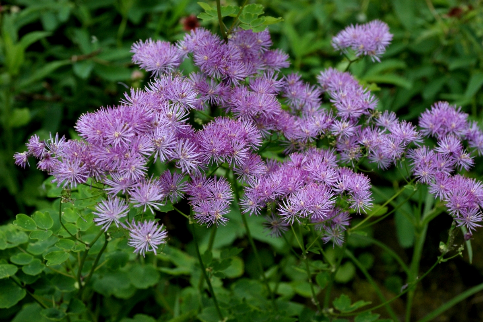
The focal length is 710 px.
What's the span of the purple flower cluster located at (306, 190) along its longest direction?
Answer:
0.065 m
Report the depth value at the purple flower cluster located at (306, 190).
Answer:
0.344 m
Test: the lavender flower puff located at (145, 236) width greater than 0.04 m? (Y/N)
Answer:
N
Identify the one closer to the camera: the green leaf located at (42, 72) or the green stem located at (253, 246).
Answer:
the green stem
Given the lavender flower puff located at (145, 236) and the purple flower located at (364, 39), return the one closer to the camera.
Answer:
the lavender flower puff
